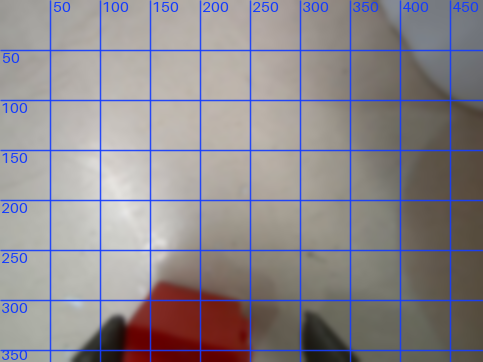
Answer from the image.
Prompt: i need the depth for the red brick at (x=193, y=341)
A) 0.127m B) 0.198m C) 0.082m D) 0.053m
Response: C) 0.082m

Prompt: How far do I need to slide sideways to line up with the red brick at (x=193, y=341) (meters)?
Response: 0.006m left

